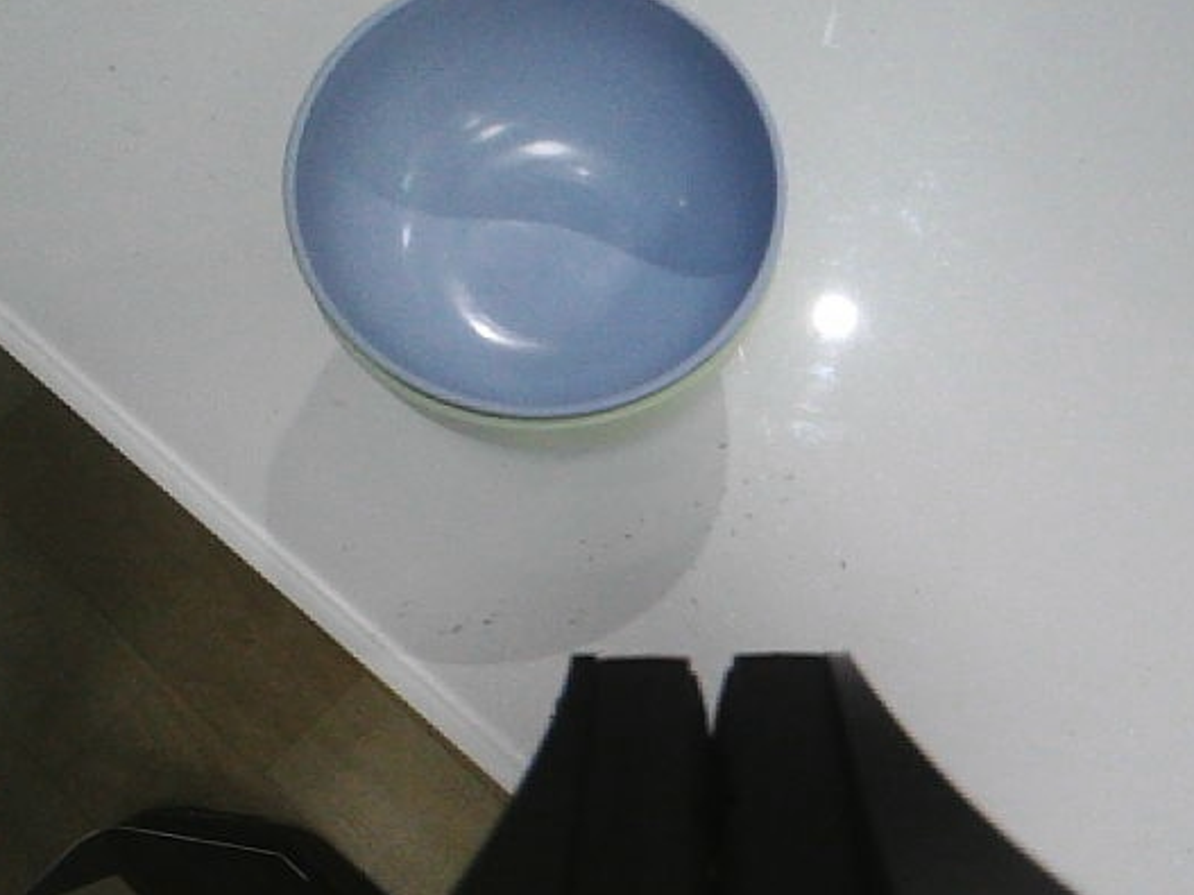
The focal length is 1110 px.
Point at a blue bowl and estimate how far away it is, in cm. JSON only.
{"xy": [533, 164], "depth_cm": 36.4}
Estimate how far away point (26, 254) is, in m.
0.376
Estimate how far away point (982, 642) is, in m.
0.332
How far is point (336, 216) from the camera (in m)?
0.318
